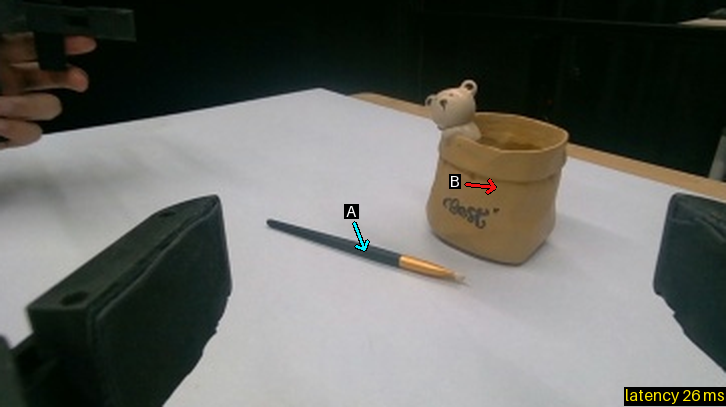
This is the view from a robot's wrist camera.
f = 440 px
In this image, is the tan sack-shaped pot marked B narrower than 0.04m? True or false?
false

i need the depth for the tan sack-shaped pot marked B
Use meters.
0.252

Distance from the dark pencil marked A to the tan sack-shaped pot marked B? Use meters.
0.092

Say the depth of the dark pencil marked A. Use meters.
0.279

